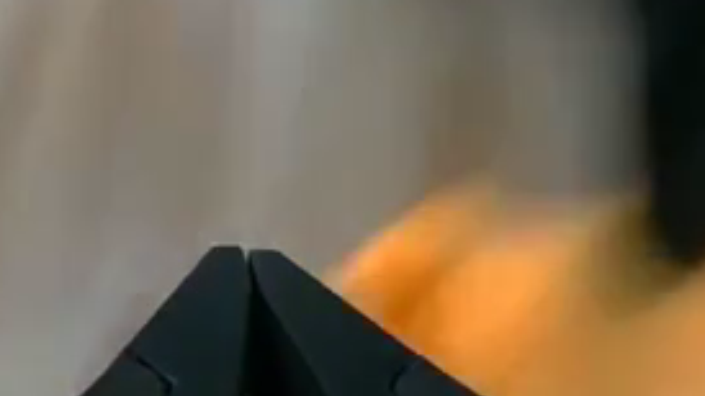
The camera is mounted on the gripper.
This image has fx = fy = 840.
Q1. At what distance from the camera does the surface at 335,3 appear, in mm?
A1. It's 205mm away.

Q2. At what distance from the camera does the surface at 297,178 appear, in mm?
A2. It's 181mm away.

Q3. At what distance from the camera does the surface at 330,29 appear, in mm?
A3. It's 201mm away.

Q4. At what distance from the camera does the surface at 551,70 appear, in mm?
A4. It's 218mm away.

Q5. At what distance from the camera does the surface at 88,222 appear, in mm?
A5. It's 161mm away.

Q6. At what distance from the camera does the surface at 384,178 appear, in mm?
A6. It's 189mm away.

